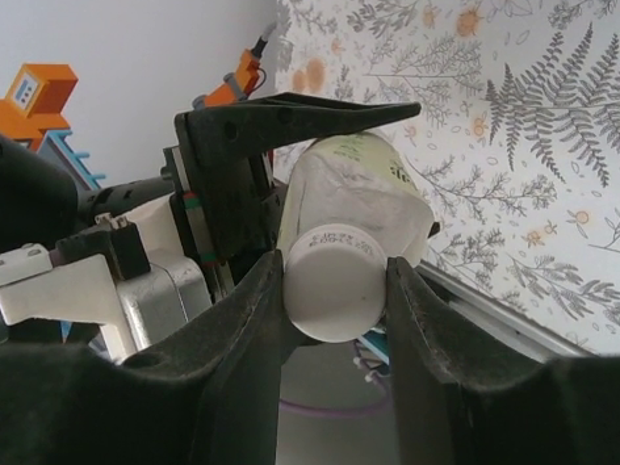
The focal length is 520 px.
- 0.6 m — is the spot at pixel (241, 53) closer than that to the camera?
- No
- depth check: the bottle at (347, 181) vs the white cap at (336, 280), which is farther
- The bottle.
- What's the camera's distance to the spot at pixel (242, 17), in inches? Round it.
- Estimated at 28 in.
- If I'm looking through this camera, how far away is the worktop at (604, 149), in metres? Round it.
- The worktop at (604, 149) sits about 0.31 m away.
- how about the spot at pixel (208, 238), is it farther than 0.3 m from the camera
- No
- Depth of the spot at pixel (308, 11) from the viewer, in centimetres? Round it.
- It's 58 cm away.
